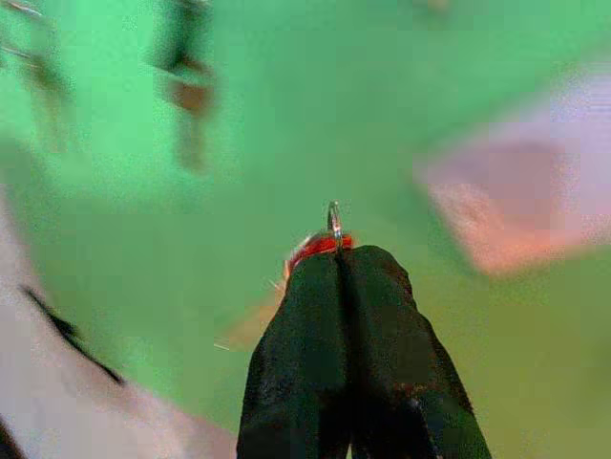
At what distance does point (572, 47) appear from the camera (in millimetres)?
94

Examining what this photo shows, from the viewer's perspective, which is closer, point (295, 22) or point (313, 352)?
point (313, 352)

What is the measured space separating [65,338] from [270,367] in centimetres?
35.2

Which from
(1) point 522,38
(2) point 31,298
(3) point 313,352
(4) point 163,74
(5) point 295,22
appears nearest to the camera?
(3) point 313,352

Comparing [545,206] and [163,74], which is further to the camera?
[163,74]

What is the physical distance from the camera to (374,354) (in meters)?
0.062

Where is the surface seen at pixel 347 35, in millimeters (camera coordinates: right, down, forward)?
(13, -58, 118)

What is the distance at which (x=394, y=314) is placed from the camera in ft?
0.224

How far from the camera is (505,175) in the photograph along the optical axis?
4.53 inches

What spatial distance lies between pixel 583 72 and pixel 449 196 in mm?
47

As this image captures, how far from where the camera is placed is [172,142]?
0.565ft

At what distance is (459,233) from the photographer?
12.9cm

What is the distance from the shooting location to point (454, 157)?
119 millimetres

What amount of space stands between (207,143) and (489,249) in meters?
0.116

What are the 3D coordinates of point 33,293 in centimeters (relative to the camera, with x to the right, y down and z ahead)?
(-22.9, 5.8, 32.7)

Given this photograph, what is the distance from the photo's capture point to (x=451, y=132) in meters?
0.117

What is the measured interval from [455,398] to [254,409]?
0.103 ft

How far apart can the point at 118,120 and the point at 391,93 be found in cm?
13.1

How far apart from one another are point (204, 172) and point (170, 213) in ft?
0.124

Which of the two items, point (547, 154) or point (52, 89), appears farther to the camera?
point (52, 89)

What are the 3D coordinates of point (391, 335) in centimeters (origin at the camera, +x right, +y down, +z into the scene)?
(1.5, 1.8, 6.4)

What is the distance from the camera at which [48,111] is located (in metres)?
0.202

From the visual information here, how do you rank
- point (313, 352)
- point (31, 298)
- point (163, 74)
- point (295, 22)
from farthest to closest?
point (31, 298)
point (163, 74)
point (295, 22)
point (313, 352)
